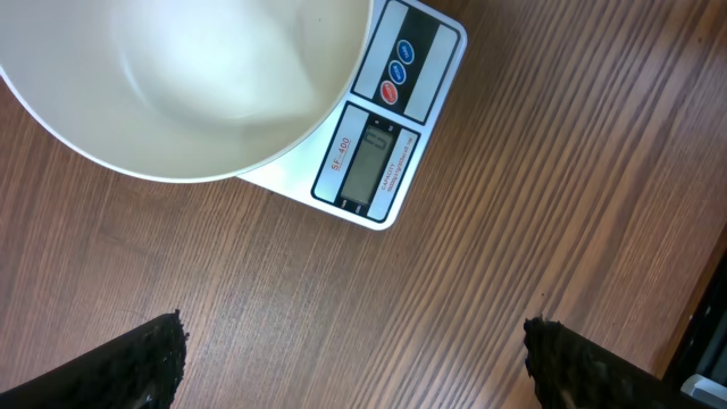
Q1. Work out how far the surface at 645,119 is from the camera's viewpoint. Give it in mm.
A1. The surface at 645,119 sits about 278 mm away.

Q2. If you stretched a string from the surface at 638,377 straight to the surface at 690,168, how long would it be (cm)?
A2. Approximately 30.6 cm.

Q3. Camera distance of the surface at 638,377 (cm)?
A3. It's 6.5 cm away.

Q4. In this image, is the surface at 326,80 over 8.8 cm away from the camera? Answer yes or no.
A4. yes

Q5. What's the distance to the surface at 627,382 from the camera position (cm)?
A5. Approximately 6.4 cm.

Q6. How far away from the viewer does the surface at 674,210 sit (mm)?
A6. 287 mm or so.

